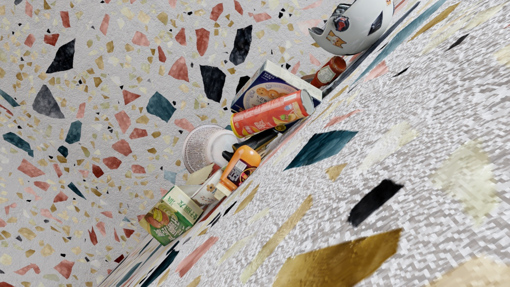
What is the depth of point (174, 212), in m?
1.052
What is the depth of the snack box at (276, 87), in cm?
98.7
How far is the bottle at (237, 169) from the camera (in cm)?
89.6
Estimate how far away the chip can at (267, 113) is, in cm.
94.6
